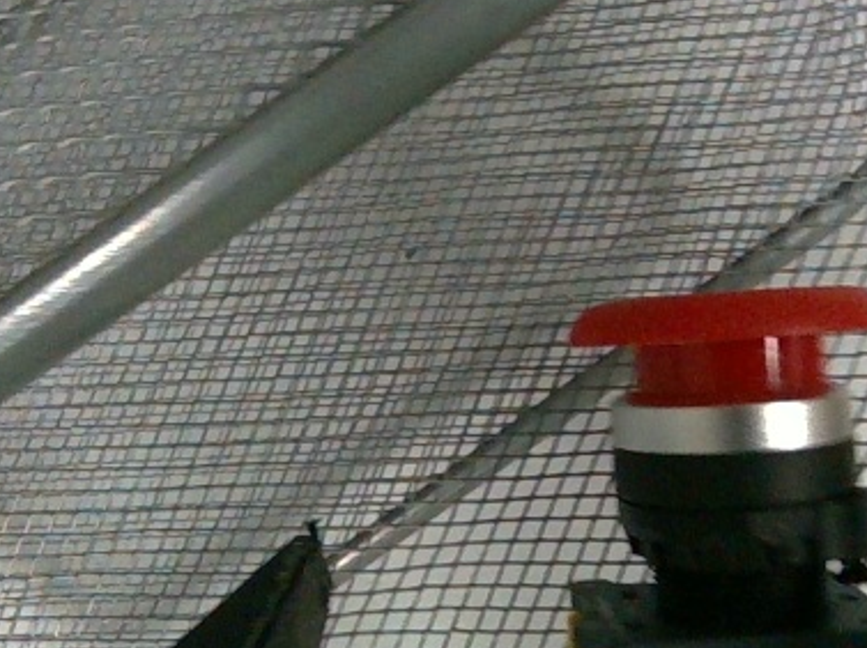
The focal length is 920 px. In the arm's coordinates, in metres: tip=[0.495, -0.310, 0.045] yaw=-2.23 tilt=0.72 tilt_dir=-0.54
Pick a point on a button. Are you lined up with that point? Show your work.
Button: at (734, 476)
Spot straight below the gripper: (601, 541)
Gap right in the image ≈ 0.013 m
Gap up in the image ≈ 0.006 m
Image right, in the arm's axes = (cos(yaw), sin(yaw)) = (cos(-2.23), sin(-2.23)) = (-0.612, -0.790)
Image up, in the arm's axes = (-sin(yaw), cos(yaw)) = (0.790, -0.612)
Move = gap right × image right + gap up × image up = 0.013 × (-0.612, -0.790) + 0.006 × (0.790, -0.612) = (-0.003, -0.014) m
Goal = tip + move = (0.495, -0.310) + (-0.003, -0.014) = (0.492, -0.324) m
Length of the move = √((-0.003)² + (-0.014)²) = 0.014 m
Lined up (within 0.02 m)? 0.014 < 0.02, so yes
